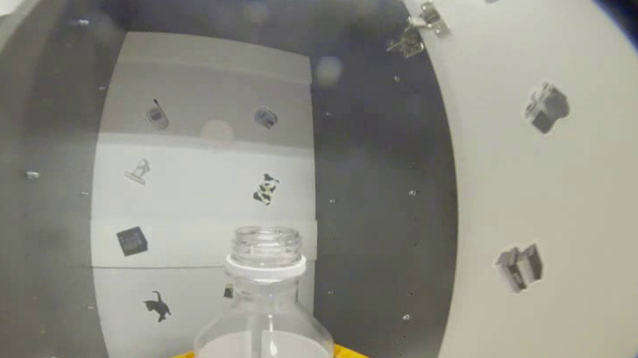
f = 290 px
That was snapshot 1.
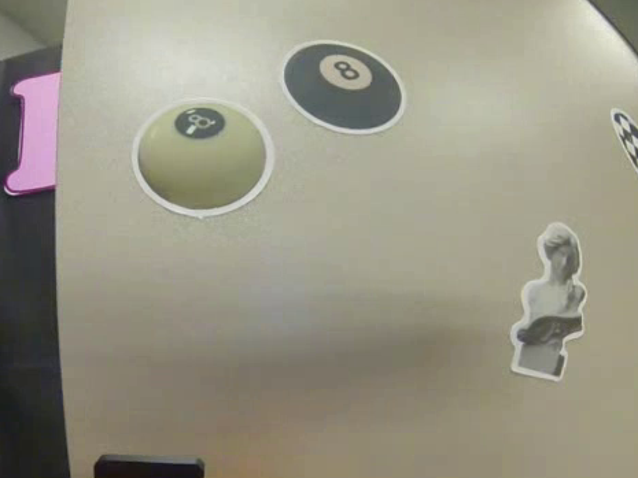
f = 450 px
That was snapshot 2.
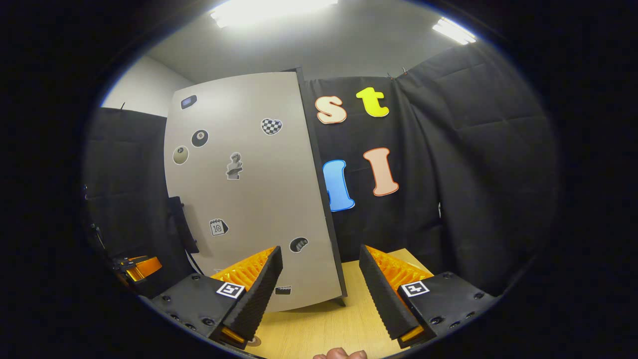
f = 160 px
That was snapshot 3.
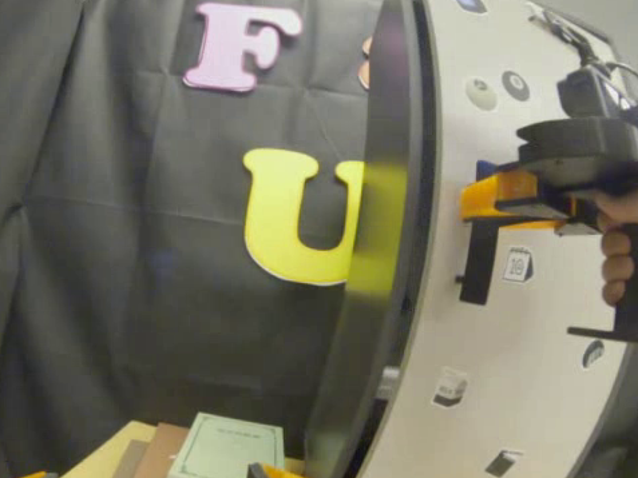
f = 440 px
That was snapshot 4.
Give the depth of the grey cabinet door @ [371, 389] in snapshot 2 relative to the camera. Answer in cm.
13.9 cm

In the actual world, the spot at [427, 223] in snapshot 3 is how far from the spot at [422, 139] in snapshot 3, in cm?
59.4 cm

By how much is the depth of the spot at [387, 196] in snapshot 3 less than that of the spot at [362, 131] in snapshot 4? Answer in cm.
15.5 cm

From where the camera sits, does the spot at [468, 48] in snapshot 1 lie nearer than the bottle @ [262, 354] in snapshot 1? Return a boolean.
False

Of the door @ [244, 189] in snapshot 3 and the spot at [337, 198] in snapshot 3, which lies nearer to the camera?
The door @ [244, 189] in snapshot 3

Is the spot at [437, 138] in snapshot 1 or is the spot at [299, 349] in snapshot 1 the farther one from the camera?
The spot at [437, 138] in snapshot 1

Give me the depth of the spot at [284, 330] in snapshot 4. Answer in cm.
91.1 cm

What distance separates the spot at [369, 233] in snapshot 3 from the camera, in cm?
87.3 cm

